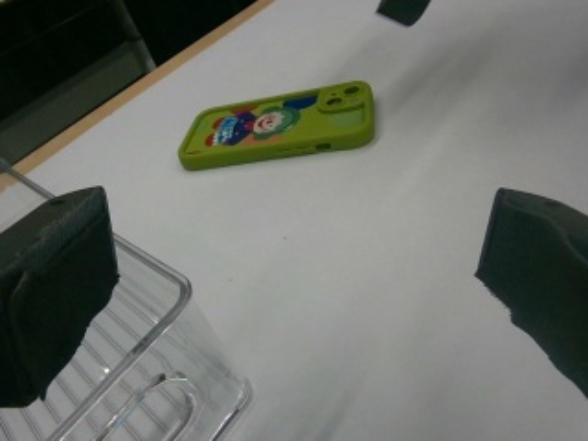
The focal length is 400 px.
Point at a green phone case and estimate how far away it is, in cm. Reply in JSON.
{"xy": [316, 120], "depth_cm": 29.6}
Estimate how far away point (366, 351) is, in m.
0.170
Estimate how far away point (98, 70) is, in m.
1.695
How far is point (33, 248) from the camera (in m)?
0.067
